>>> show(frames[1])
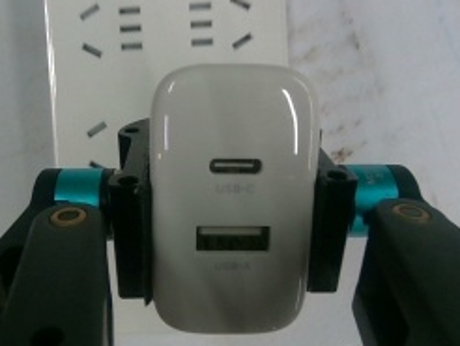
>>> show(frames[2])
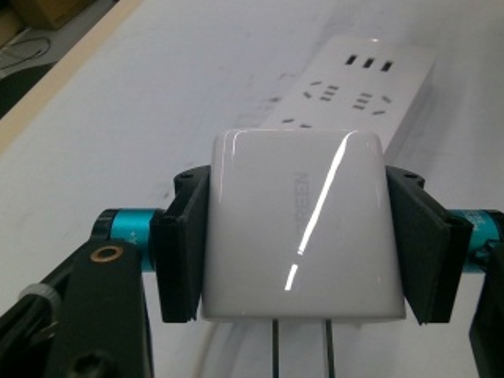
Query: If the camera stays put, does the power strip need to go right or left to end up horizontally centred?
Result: left
